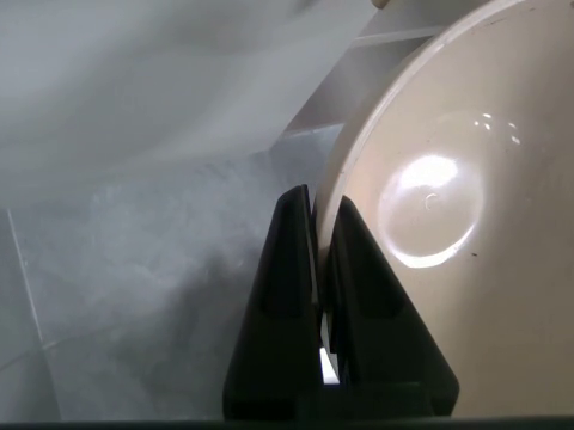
The depth of the surface at 520,382 is 15.1 cm.
The camera is separated from the surface at 293,98 by 40.9 cm.
In camera coordinates, the surface at 474,343 has a depth of 16.4 cm.
The surface at 520,382 lies at a distance from the surface at 101,262 of about 65.5 cm.
Comparing the surface at 258,45 with the surface at 101,262, the object at greater depth is the surface at 101,262.
The surface at 4,336 is more remote from the camera than the surface at 169,74 by 27.4 cm.
The actual distance between the surface at 169,74 and the surface at 293,98 is close to 16.9 cm.
